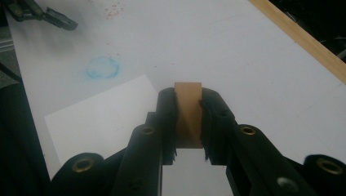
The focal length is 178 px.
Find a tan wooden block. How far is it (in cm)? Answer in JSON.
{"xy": [188, 117], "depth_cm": 9.6}
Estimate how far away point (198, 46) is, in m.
0.332
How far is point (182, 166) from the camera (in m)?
0.221
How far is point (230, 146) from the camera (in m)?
0.074
